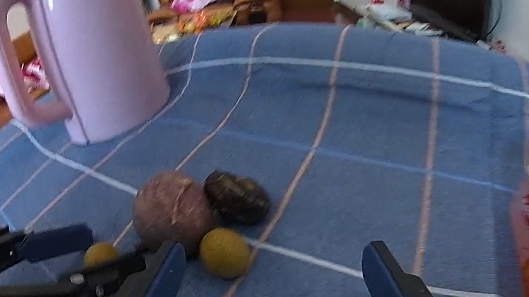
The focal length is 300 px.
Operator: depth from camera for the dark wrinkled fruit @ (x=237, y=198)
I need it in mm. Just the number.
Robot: 166
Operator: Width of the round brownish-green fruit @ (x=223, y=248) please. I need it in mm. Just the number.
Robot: 26
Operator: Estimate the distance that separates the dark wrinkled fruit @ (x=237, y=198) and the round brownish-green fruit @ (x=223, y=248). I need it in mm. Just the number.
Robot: 31
